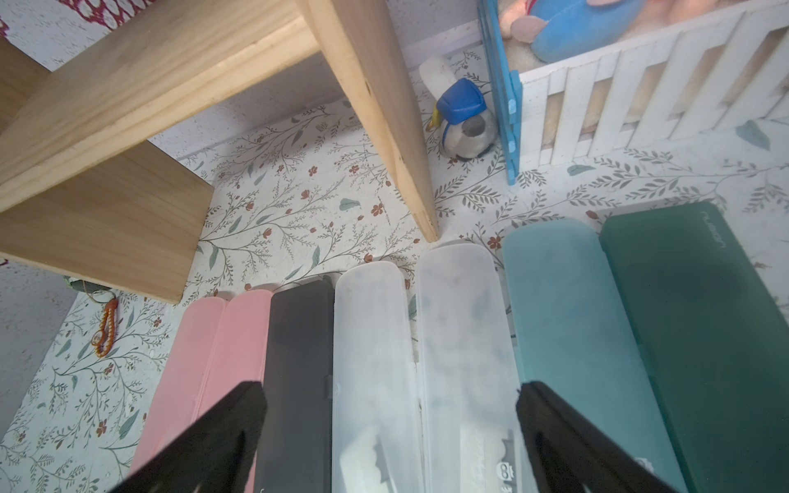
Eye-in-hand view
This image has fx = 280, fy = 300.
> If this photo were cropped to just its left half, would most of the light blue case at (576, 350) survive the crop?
no
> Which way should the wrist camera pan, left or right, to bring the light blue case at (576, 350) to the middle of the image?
right
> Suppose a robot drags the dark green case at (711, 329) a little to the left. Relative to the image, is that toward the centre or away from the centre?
toward the centre
